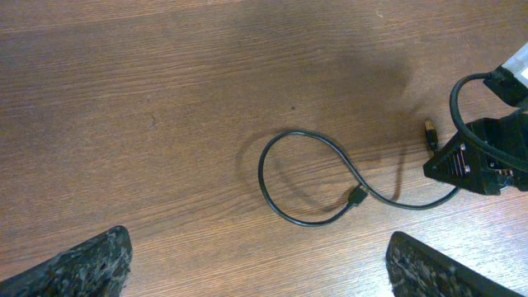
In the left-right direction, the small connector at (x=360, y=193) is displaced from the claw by 0.12 m right.
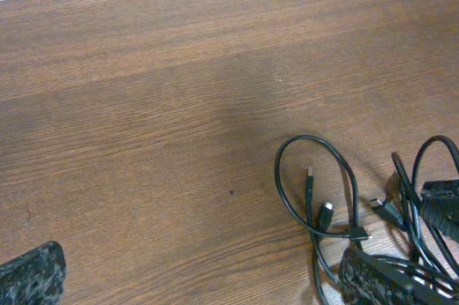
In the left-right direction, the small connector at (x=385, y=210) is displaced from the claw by 0.22 m right.
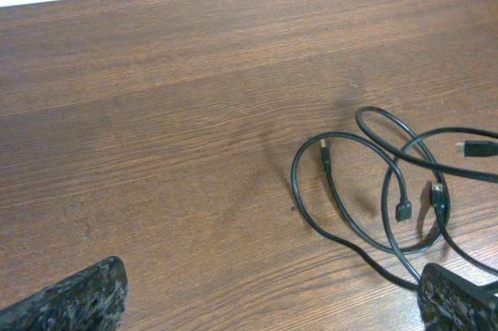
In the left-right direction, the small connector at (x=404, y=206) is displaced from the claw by 0.14 m right.
